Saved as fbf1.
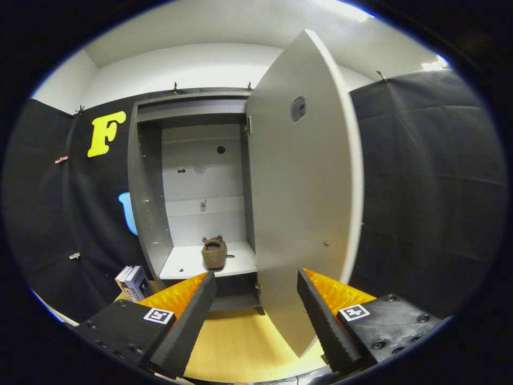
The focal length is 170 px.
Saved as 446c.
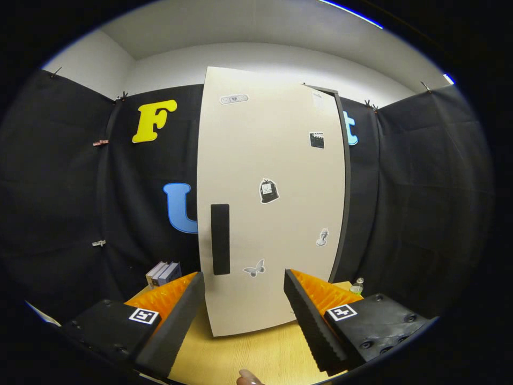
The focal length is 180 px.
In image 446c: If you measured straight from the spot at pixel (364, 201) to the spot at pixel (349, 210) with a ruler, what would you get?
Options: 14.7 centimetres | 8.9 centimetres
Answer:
14.7 centimetres
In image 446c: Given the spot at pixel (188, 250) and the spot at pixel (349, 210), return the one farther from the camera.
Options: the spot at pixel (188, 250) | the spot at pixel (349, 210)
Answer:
the spot at pixel (349, 210)
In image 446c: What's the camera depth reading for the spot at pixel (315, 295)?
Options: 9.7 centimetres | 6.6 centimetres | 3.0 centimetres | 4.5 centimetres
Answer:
9.7 centimetres
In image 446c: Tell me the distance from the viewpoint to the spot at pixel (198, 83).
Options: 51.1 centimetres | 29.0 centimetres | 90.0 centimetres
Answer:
90.0 centimetres
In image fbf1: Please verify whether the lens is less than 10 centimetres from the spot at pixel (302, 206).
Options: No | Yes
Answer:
No
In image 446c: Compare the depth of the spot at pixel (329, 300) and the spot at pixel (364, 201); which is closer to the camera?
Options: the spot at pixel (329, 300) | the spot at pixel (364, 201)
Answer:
the spot at pixel (329, 300)
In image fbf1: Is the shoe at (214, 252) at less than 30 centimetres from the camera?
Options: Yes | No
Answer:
No
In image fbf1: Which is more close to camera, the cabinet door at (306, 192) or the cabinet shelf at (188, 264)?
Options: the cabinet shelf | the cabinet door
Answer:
the cabinet door
